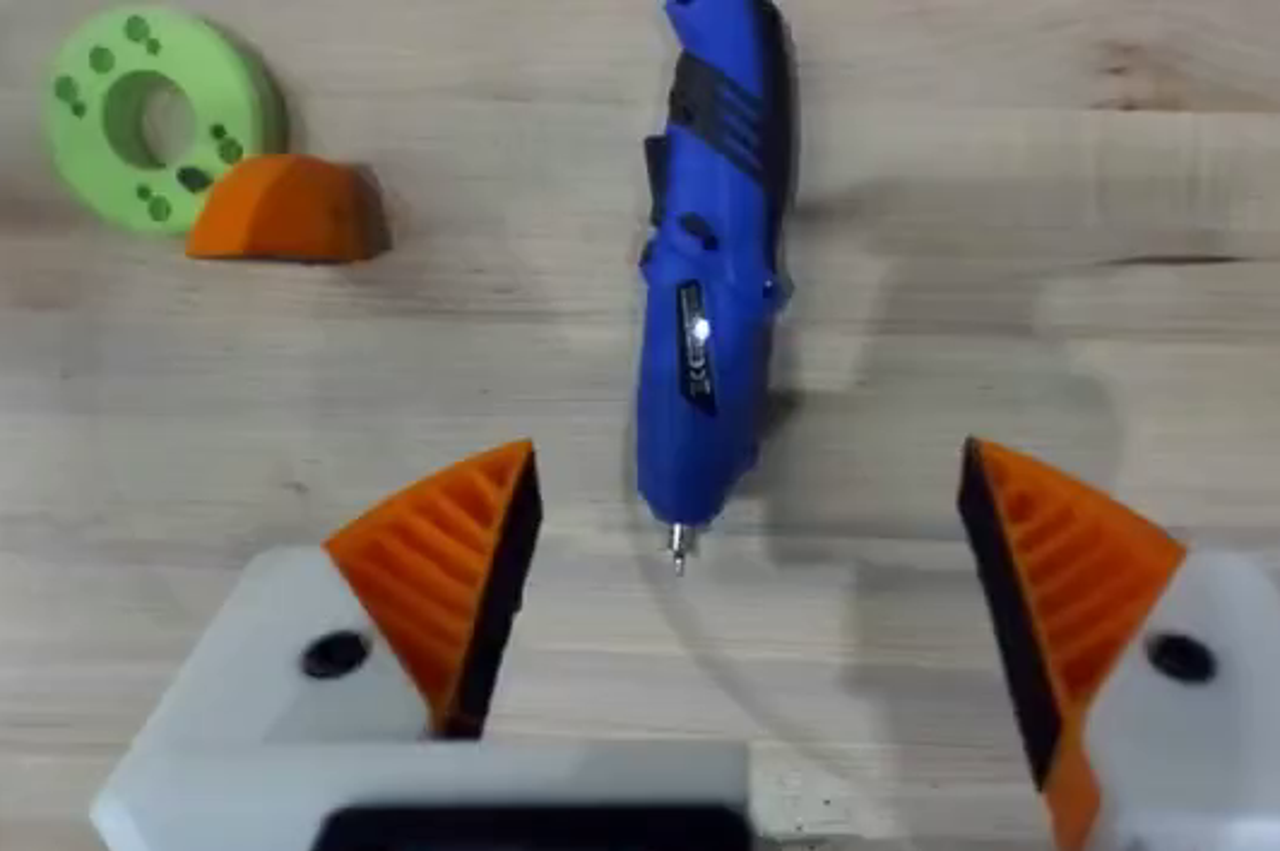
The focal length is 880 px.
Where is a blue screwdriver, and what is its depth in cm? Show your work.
Location: (720, 155)
Edges: (647, 284), (786, 289)
Size in pixels = sqrt((786 - 647)**2 + (289 - 284)**2) = 139 px
Real size ~ 5.4 cm
Distance from the camera = focal length * real size / size in pixels = 880 * 5.4 / 139 = 34.2 cm
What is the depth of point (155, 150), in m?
0.369
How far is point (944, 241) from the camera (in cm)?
36.1
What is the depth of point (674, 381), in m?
0.332
